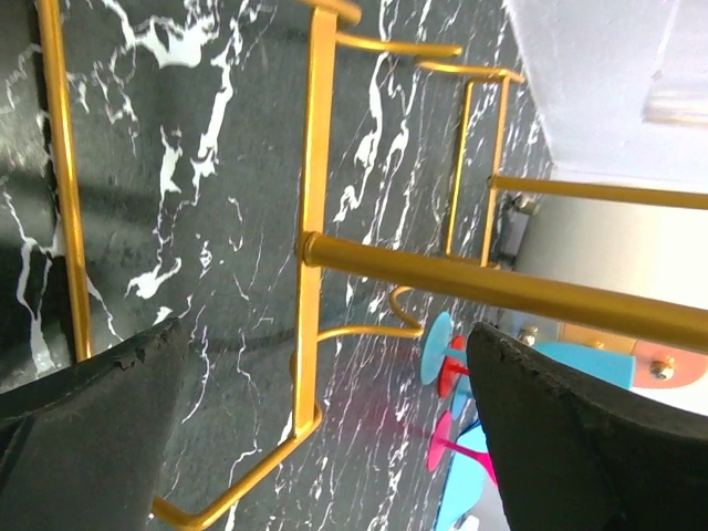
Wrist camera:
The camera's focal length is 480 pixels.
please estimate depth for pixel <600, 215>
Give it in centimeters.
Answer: 60.7
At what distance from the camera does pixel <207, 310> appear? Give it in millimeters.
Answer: 188
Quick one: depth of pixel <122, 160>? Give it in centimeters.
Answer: 14.2
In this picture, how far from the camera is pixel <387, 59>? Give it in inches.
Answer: 10.7
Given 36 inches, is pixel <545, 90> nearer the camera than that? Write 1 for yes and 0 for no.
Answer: 1
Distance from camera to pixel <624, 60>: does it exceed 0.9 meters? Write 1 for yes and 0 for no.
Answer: 0
